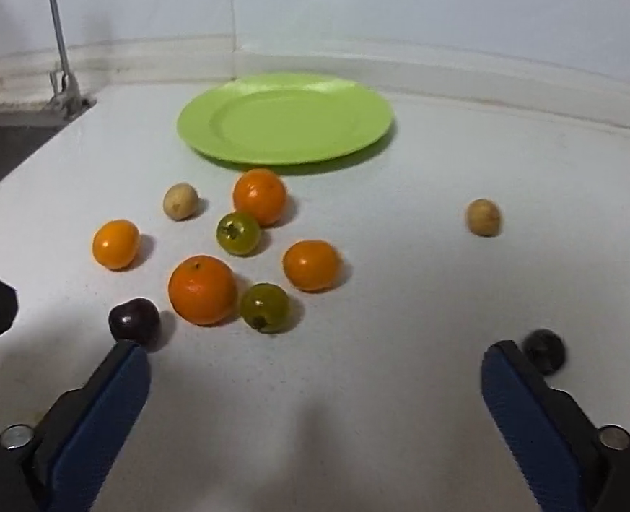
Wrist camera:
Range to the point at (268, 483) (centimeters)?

Roughly 18.4 cm

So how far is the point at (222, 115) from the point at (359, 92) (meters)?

Roughly 0.156 m

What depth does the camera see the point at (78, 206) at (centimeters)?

Roughly 34.4 cm

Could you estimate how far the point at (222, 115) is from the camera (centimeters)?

Roughly 45.3 cm

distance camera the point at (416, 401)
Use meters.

Roughly 0.217 m

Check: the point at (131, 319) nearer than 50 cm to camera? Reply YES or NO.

YES

